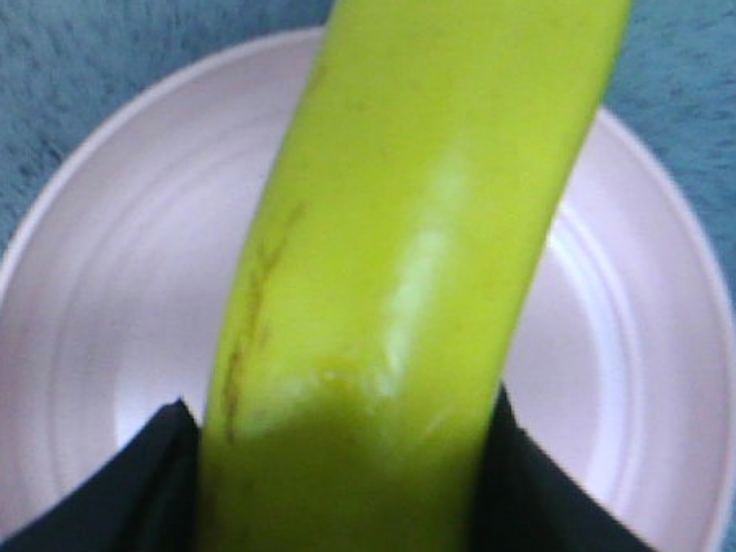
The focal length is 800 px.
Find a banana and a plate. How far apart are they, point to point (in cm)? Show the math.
Banana: pixel (458, 77), depth ≈ 9.0 cm
Plate: pixel (100, 321), depth ≈ 21.1 cm
Offset across the image ≈ 8.4 cm
Depth offset = 21.1 - 9.0 = 12.1 cm
Total distance = √(offset across the image² + depth offset²) = √(8.4² + 12.1²) = 14.7 cm
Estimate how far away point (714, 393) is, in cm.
21.9
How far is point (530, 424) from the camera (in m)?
0.230
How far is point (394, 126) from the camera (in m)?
0.091
